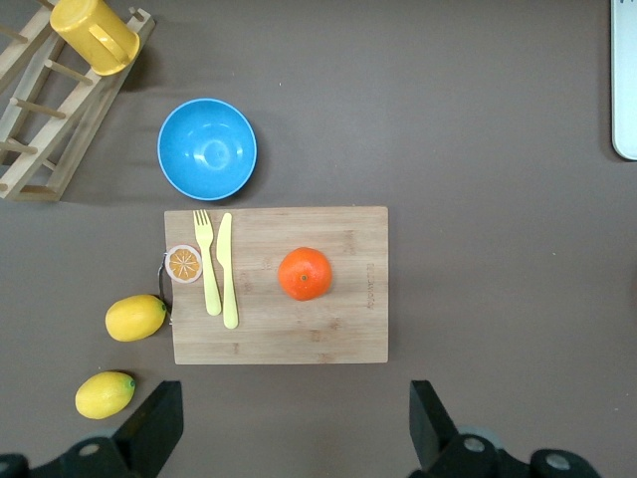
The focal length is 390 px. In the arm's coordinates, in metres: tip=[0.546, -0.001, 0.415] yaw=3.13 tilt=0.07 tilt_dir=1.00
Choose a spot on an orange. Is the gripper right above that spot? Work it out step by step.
Orange: at (304, 269)
Spot straight below the gripper: (324, 245)
Gap right in the picture ≈ -0.026 m
Gap up in the picture ≈ -0.023 m
Picture right, in the arm's axes = (cos(yaw), sin(yaw)) = (cos(3.13), sin(3.13)) = (-1.000, 0.012)
Picture up, in the arm's axes = (-sin(yaw), cos(yaw)) = (-0.012, -1.000)
Move = gap right · picture right + gap up · picture up = -0.026 · (-1.000, 0.012) + (-0.023) · (-0.012, -1.000) = (0.026, 0.023) m
Goal = tip + move = (0.546, -0.001) + (0.026, 0.023) = (0.572, 0.022) m
Length of the move = √(0.026² + 0.023²) = 0.035 m
Lined up (within 0.02 m)? 0.035 ≥ 0.02, so no
